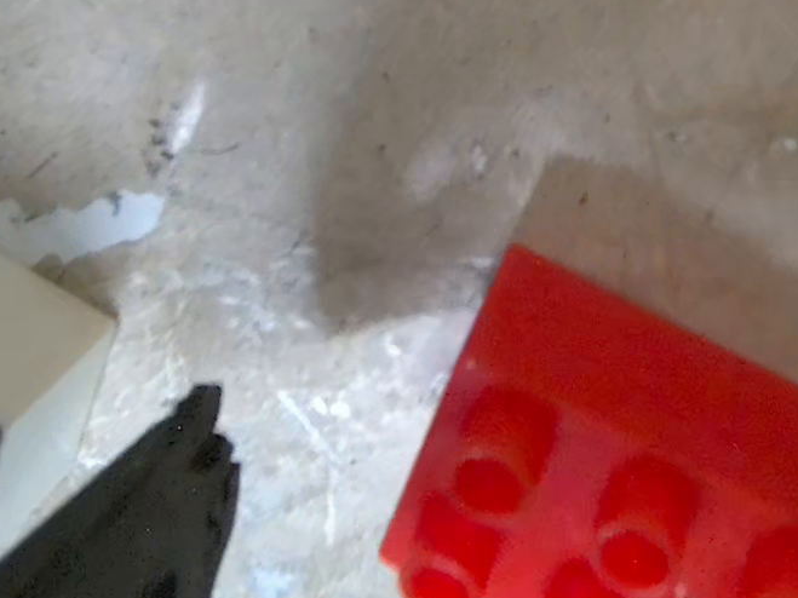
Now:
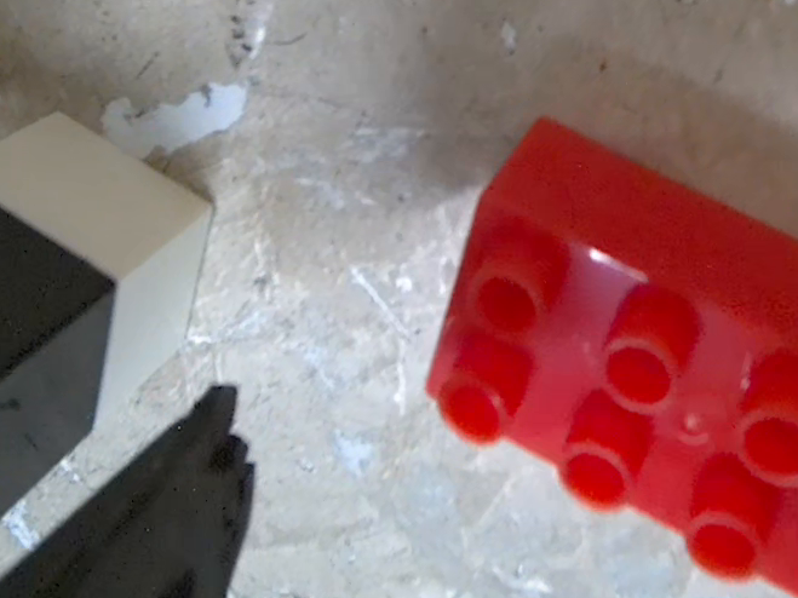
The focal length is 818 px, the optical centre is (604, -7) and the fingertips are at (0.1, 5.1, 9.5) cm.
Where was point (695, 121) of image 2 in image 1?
[680, 259]
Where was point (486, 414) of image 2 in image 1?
[453, 595]
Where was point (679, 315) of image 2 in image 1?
[676, 491]
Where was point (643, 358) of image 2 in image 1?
[640, 545]
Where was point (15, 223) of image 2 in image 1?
out of view
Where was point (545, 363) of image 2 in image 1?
[522, 539]
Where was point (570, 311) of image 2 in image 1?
[556, 487]
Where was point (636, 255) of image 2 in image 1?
[628, 420]
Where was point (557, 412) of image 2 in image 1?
[529, 582]
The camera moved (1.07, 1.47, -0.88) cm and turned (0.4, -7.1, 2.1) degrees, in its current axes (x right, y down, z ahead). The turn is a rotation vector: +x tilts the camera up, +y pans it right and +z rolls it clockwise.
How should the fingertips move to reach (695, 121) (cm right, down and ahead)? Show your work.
In image 1: (680, 259)
Lens distortion: small
With the camera's turn undone = (680, 259) rotated by (-0.4, 7.1, -2.1) degrees = (794, 266)
Shift in y = 266 - 121 = 145 px
Pixels from centre = 266 - (-7) = 273 px
Depth = (focal length * move down - pixels from centre * move ahead) / shift = (818 * 1.47 - 273 * (-0.88)) / 145 = (1202.46 - (-240.24)) / 145 = 1442.7 / 145 = 9.9 cm
Right of the camera = (x - centre x) * depth / focal length = (695 - 604) * 9.9 / 818 = 1.1 cm
Down from the camera = (y - centre y) * depth / focal length = (121 - (-7)) * 9.9 / 818 = 1.5 cm
From the fingertips = (right, down, depth) - fingertips = (1.1, 1.5, 9.9) - (0.1, 5.1, 9.5) = (1.0, -3.6, 0.4) cm
Would closing now pinch that exact spot? no
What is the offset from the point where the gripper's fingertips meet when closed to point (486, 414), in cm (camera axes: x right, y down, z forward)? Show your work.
In image 1: (453, 595)
Lens distortion: small
With the camera's turn undone = (453, 595) rotated by (-0.4, 7.1, -2.1) degrees = (577, 599)
Shift in y = 599 - 414 = 185 px
Pixels from centre = 599 - (-7) = 606 px
Depth = (focal length * move down - pixels from centre * move ahead) / shift = (818 * 1.47 - 606 * (-0.88)) / 185 = (1202.46 - (-533.28)) / 185 = 1735.74 / 185 = 9.4 cm
Right of the camera ≈ -1.4 cm
Down from the camera ≈ 4.5 cm
From the fingertips = (right, down, depth) - fingertips = (-1.4, 4.5, 9.4) - (0.1, 5.1, 9.5) = (-1.5, -0.6, -0.1) cm
Would closing now pinch that exact spot? yes
